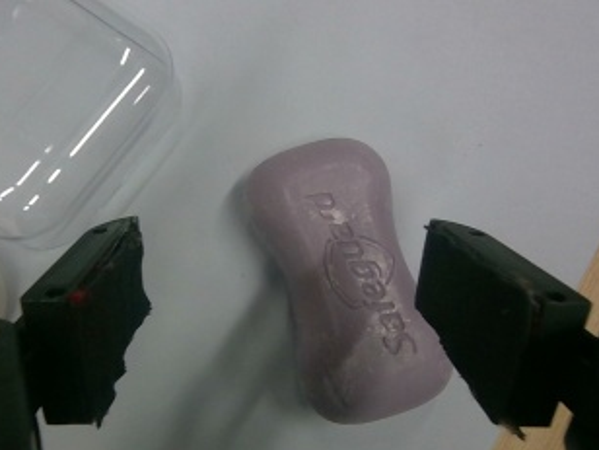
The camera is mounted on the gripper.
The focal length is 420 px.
**What would the soap bar at pixel (376, 367) measure tip to tip (millimetres)?**
89mm

**how wide is the soap bar at pixel (376, 367), more than 81mm?**
no

**what is distance of the lid at pixel (6, 94) to the camera
Measure in millimetres.**
173mm

